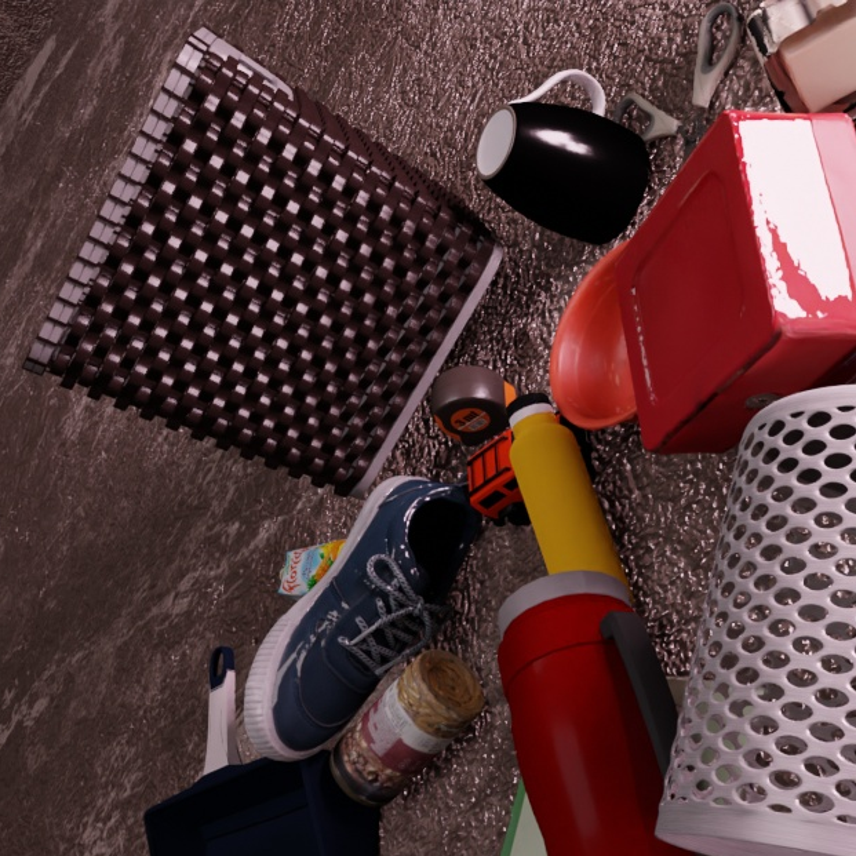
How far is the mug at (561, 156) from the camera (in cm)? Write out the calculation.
Edge pixels: (513, 101), (618, 237)
True size ≈ 11.8 cm
Apparent size = sqrt((618 - 513)^2 + (237 - 101)^2) = 172 px
Focal length ≈ 1260 px
Depth = focal length * true size / apparent size = 1260 * 11.8 / 172 = 86.4 cm
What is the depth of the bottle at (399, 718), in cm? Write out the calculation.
Edge pixels: (342, 790), (467, 665)
True size ≈ 11.8 cm
Apparent size = sqrt((467 - 342)^2 + (790 - 665)^2) = 177 px
Depth = focal length * true size / apparent size = 1260 * 11.8 / 177 = 84.0 cm
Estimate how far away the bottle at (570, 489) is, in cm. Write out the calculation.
Edge pixels: (524, 396), (585, 571)
True size ≈ 11.3 cm
Apparent size = sqrt((585 - 524)^2 + (571 - 396)^2) = 185 px
Depth = focal length * true size / apparent size = 1260 * 11.3 / 185 = 77.0 cm
